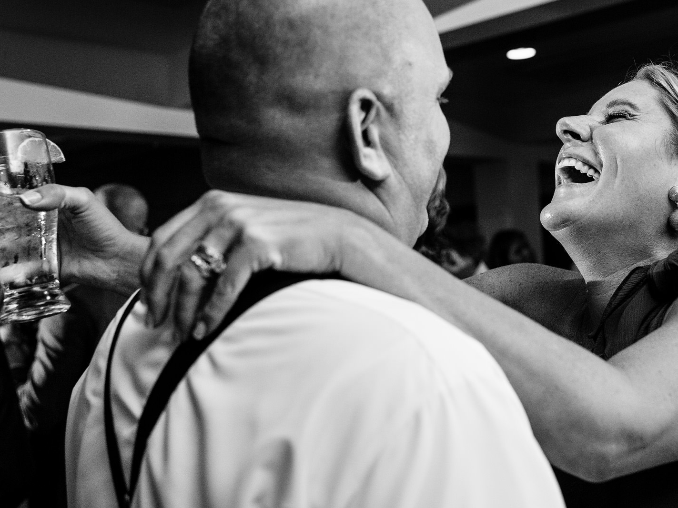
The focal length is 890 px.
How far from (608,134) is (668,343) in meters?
0.57

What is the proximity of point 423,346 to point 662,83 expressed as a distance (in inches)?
43.4

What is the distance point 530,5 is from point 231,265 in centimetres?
430

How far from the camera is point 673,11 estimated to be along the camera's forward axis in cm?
606

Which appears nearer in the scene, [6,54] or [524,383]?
[524,383]

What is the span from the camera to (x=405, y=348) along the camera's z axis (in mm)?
686

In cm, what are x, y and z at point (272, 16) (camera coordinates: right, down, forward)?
(-6, -22, 83)

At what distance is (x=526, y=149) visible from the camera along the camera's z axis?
34.1ft

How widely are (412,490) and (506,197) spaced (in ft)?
32.4

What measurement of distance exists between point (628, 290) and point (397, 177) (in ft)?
2.12

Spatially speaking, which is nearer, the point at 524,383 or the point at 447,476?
the point at 447,476

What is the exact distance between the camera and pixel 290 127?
2.79 feet

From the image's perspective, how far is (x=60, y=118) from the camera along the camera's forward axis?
5.78 meters

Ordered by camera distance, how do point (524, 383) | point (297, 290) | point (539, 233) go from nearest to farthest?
point (297, 290)
point (524, 383)
point (539, 233)

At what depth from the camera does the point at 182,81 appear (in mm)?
6288

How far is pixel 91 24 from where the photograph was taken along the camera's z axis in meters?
5.61

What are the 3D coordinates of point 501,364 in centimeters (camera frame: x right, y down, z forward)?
(17, 12, 93)

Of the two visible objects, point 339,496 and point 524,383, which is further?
point 524,383

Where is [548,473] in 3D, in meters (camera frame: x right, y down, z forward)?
(0.17, 0.18, 0.71)

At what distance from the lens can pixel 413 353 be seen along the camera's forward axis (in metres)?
0.68

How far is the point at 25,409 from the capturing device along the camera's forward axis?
135 inches

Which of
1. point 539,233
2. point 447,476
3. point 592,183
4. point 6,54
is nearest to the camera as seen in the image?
point 447,476

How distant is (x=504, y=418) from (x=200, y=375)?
10.1 inches
